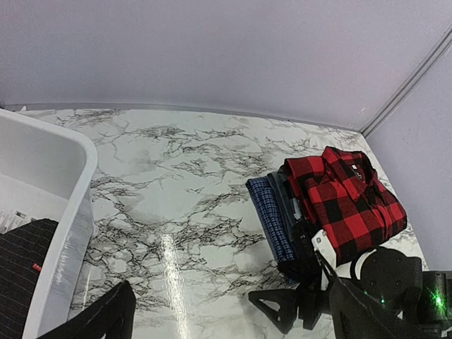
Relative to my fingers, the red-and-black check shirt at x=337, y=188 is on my right.
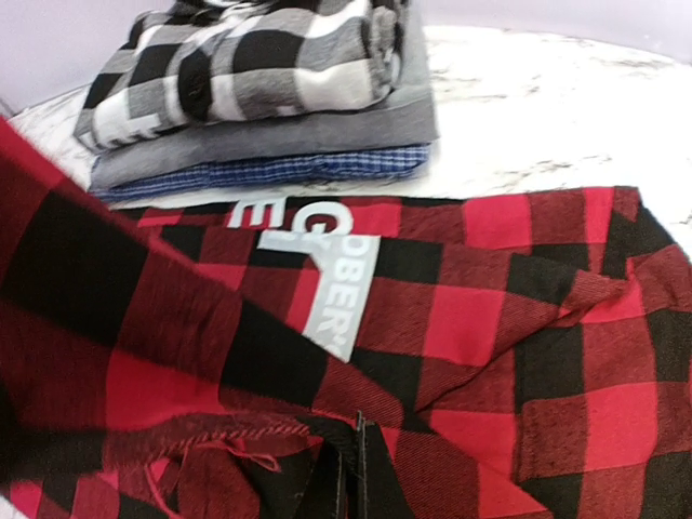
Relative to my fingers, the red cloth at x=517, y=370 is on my right.
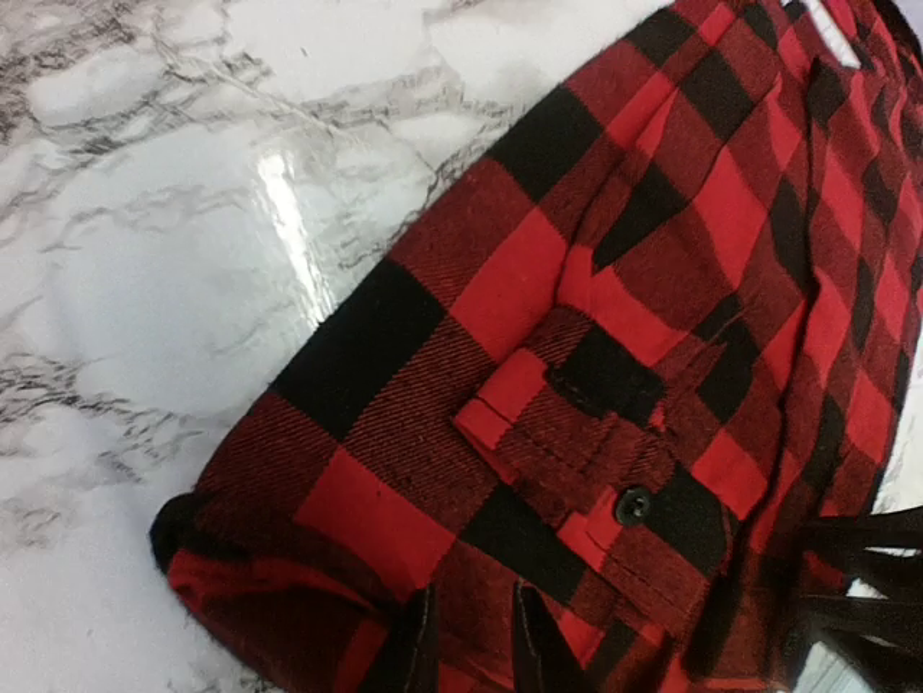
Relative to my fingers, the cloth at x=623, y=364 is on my right.
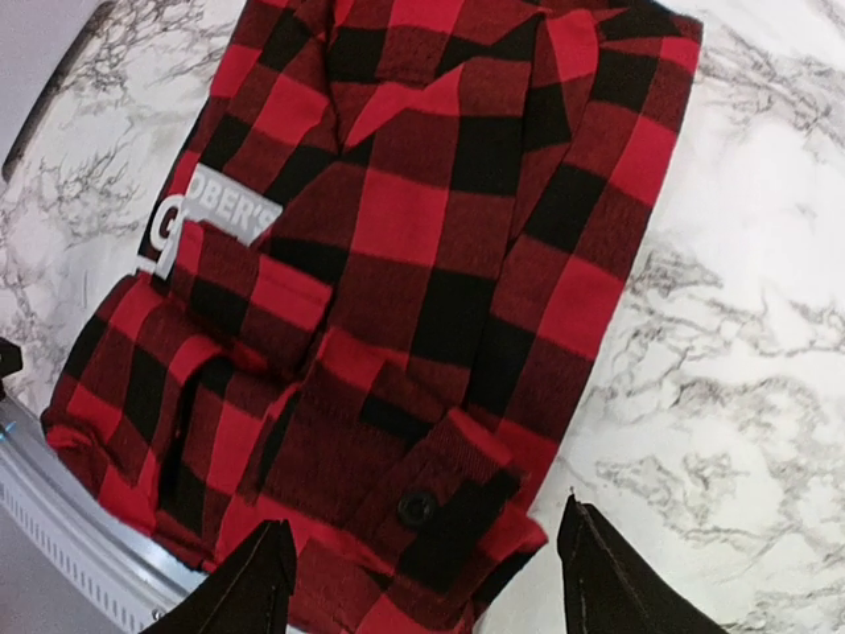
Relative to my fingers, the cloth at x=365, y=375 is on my left.
